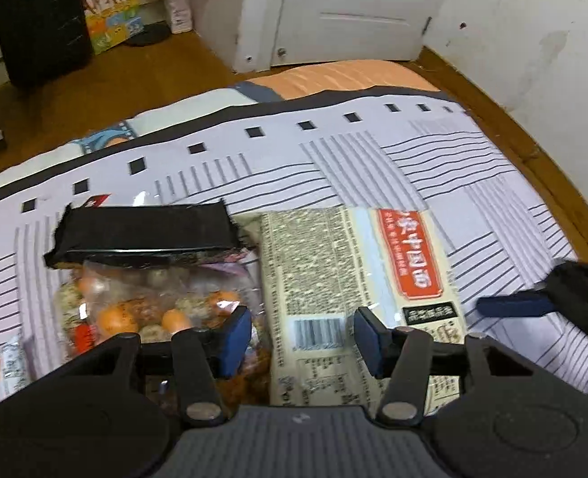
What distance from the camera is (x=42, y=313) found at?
0.182 m

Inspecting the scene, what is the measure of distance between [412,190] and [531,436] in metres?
0.268

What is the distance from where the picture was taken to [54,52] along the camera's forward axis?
2.904ft

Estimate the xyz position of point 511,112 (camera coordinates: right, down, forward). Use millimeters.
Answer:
(984, -572, 1202)

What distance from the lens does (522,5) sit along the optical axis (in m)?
0.882

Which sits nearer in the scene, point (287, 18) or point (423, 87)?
point (423, 87)

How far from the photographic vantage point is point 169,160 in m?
0.270

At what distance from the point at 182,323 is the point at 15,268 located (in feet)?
0.569

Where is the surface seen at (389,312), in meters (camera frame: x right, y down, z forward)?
(0.053, 0.041, 0.179)

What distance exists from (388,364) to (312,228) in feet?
0.362

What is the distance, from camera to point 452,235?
10.65 inches

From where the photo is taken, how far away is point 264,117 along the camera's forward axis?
316 millimetres

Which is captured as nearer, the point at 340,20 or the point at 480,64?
the point at 340,20

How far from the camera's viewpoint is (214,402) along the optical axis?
6.3 cm

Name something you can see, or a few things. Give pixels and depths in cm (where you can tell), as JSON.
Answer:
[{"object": "small wrapped snack", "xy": [10, 362]}, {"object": "red label", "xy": [411, 258], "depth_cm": 20.8}]

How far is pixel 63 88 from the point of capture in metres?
0.963

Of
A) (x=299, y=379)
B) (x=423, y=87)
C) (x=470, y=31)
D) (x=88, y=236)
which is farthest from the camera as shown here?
(x=470, y=31)

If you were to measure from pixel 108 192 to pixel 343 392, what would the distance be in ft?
0.756
